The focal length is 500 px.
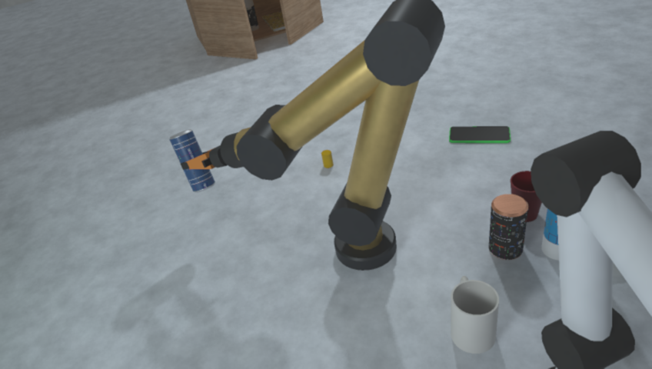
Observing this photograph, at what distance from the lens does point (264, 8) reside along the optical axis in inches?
95.63

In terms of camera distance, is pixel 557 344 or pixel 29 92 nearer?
pixel 557 344

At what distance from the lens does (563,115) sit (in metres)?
1.36

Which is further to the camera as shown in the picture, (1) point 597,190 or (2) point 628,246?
(1) point 597,190

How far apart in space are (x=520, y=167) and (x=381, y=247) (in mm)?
446

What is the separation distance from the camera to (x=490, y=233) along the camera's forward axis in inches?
38.44

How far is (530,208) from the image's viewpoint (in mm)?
1032

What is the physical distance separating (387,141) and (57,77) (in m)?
1.94

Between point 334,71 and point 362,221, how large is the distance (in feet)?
0.97

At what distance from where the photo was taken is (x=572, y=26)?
1.82 m

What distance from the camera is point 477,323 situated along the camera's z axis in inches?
30.92

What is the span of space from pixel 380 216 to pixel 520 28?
50.59 inches

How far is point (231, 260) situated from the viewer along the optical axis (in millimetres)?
1103

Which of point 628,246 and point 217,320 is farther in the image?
point 217,320

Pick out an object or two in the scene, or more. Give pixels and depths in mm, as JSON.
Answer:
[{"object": "mug", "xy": [474, 327], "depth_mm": 793}, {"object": "phone", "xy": [480, 134], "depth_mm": 1336}, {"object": "can", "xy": [187, 153], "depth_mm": 1066}, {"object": "cylinder", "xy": [327, 158], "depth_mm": 1313}]

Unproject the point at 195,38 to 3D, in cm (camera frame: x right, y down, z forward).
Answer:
(-61.8, -69.1, 235.1)

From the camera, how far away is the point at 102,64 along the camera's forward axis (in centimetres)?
225.5

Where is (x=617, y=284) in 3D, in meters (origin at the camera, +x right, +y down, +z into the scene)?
(0.530, 0.181, 0.902)
